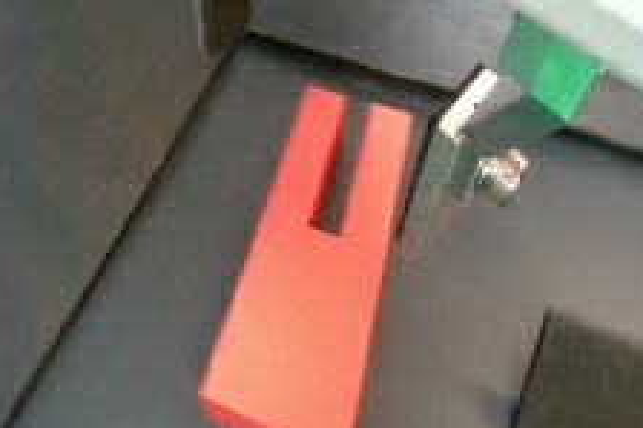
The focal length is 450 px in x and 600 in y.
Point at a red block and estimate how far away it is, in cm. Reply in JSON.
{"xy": [288, 360], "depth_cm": 18.9}
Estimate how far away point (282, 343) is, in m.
0.193
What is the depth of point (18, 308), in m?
0.206
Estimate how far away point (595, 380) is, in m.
0.178
